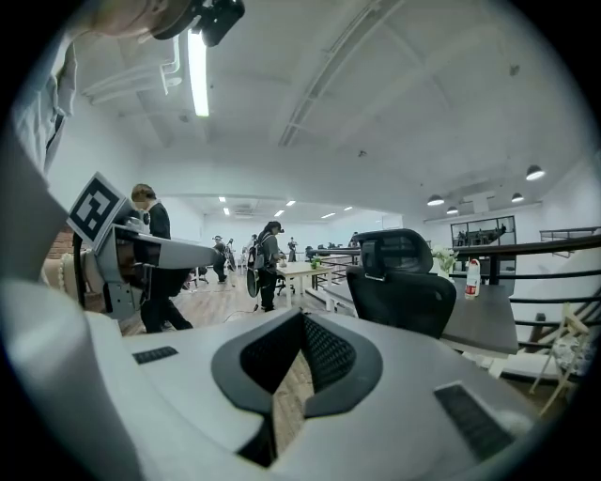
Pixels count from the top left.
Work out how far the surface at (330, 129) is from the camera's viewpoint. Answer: around 2.37 m
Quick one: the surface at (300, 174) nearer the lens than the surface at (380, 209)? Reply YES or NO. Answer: YES
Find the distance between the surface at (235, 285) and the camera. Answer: around 3.72 m
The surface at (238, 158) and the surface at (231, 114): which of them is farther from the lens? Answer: the surface at (238, 158)
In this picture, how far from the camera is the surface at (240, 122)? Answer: around 2.00 m
